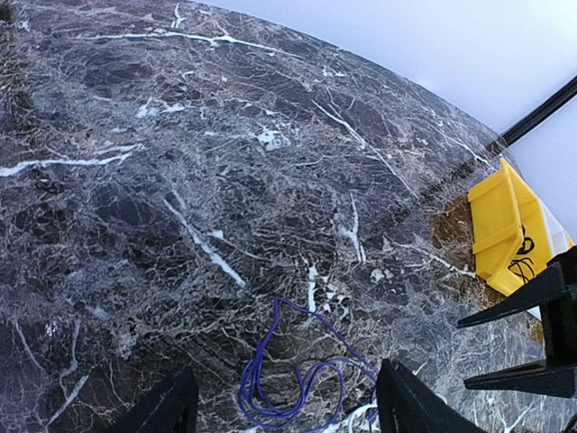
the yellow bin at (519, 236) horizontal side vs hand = right
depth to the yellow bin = 27.8 cm
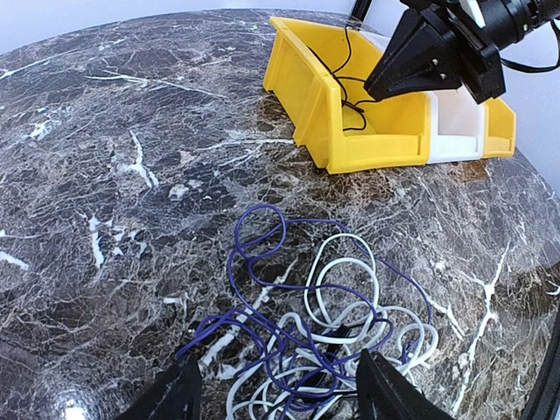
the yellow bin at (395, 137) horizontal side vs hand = right
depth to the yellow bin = 24.5 cm
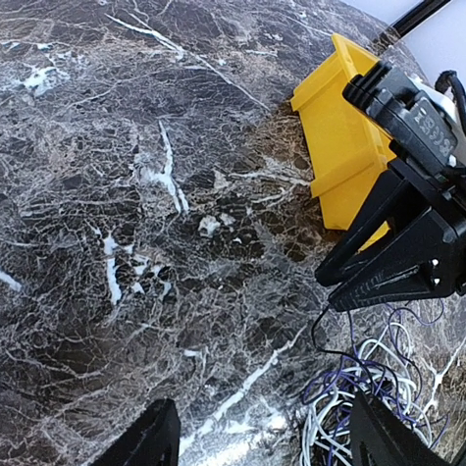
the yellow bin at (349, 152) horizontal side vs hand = right
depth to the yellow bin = 24.7 cm
